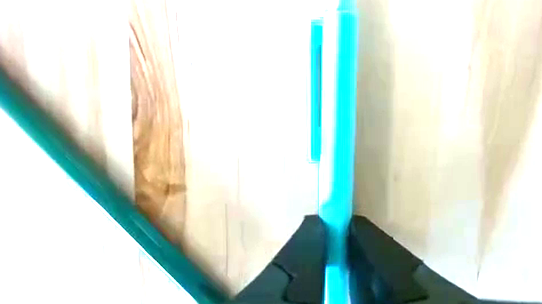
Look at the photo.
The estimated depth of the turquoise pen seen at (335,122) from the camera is 91 millimeters.
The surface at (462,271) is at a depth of 99 millimeters.
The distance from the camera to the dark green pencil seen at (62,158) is 107 millimeters.
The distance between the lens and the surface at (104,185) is 107 millimeters.
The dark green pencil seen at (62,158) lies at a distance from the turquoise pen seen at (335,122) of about 75 millimeters.
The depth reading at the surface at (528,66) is 90 millimeters.
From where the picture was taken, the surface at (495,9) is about 89 millimeters away.
